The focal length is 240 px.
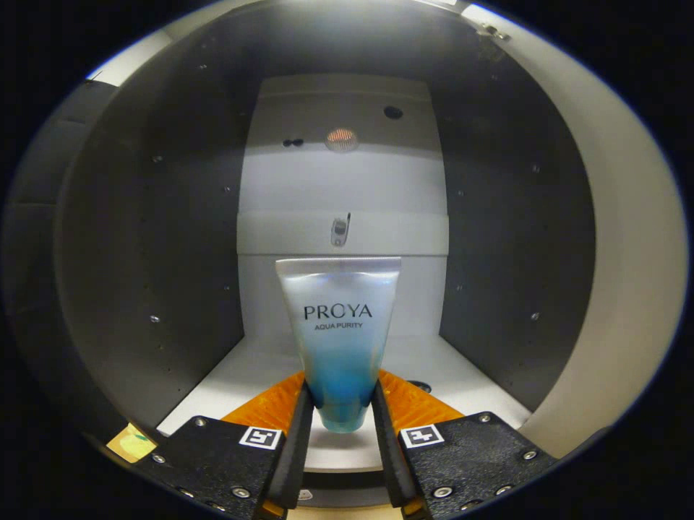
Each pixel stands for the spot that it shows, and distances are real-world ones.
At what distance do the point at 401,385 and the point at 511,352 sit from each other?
0.173 meters

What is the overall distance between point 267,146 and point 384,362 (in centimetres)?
43.1

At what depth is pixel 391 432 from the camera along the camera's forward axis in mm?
67

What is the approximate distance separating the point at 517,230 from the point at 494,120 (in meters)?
0.160

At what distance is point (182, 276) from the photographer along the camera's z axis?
0.206 m

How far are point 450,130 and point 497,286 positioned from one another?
0.964 feet

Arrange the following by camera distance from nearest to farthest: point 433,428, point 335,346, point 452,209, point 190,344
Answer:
point 433,428, point 335,346, point 190,344, point 452,209

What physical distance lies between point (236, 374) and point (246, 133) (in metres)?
0.431

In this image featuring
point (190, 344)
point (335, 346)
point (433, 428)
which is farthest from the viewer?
point (190, 344)

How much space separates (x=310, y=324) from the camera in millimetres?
89

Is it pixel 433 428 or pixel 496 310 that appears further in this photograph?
pixel 496 310

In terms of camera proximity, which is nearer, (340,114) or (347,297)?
(347,297)

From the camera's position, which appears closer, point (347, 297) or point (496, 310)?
point (347, 297)

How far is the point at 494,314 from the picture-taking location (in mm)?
234

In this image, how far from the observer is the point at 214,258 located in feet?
0.910

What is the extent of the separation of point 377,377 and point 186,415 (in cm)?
20.0

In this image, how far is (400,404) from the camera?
0.293 feet

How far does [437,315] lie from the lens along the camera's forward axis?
0.372 metres

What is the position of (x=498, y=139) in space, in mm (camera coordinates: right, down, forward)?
(177, -166, 202)

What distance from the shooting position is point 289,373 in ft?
0.858

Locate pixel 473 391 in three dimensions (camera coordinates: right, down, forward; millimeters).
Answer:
(145, 171, 202)

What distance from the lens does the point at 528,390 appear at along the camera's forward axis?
0.147m

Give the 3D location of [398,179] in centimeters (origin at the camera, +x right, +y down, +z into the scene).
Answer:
(8.3, -15.0, 35.6)
